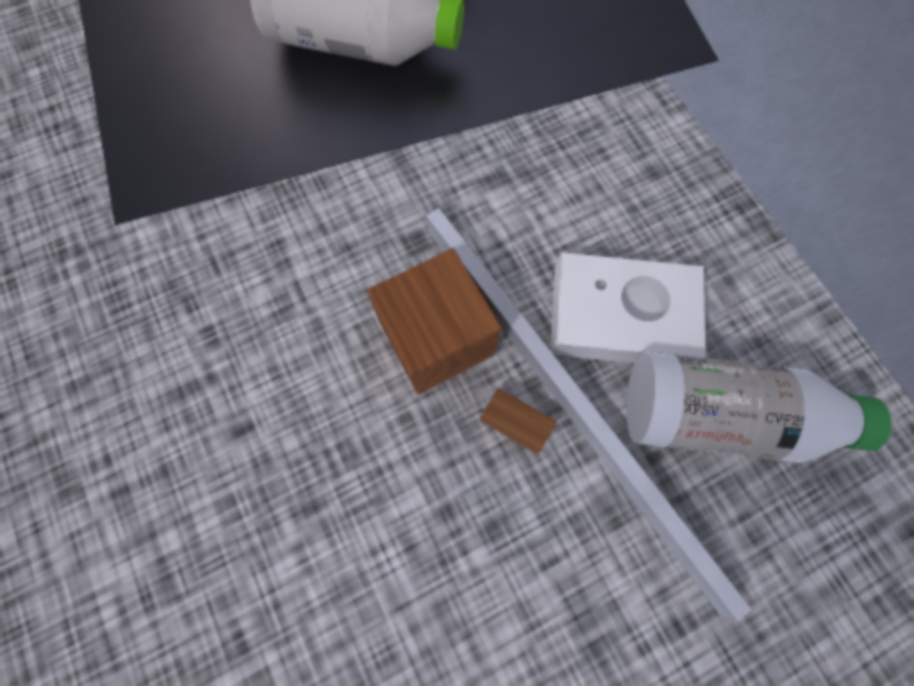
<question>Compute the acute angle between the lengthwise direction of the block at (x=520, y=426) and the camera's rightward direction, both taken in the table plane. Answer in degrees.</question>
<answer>around 31°</answer>
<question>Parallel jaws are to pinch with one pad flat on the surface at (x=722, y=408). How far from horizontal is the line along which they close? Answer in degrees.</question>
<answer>around 75°</answer>
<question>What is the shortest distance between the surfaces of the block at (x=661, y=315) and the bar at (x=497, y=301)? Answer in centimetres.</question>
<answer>around 0.5 centimetres</answer>
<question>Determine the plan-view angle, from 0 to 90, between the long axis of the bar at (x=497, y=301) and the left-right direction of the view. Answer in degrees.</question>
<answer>around 55°</answer>
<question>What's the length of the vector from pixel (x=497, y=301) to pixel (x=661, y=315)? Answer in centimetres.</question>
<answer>around 10.3 centimetres</answer>
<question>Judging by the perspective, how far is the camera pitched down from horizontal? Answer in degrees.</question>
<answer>around 73°</answer>
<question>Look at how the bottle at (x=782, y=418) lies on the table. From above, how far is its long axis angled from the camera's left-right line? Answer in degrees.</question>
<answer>around 7°</answer>
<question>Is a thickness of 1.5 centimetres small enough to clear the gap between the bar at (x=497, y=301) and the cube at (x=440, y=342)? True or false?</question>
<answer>false</answer>
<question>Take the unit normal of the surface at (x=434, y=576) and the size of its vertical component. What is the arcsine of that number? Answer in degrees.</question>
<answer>around 90°</answer>
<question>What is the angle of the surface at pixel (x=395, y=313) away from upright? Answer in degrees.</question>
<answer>around 90°</answer>
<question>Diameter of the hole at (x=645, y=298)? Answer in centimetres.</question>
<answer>around 2.9 centimetres</answer>
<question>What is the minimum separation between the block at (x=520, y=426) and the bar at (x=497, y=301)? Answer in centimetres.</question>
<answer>around 1.1 centimetres</answer>
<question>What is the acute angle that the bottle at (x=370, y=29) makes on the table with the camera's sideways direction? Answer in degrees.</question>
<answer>around 14°</answer>
